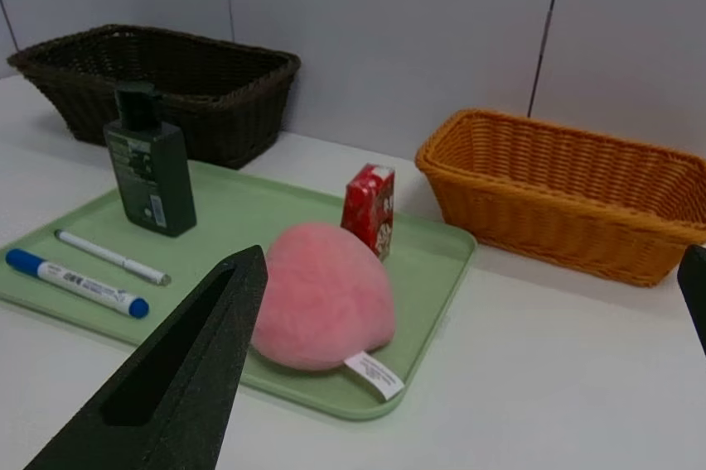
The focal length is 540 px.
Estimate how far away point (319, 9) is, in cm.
64.2
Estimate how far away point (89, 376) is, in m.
0.375
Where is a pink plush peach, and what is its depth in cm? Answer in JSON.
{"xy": [326, 314], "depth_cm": 35.3}
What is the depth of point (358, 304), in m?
0.367
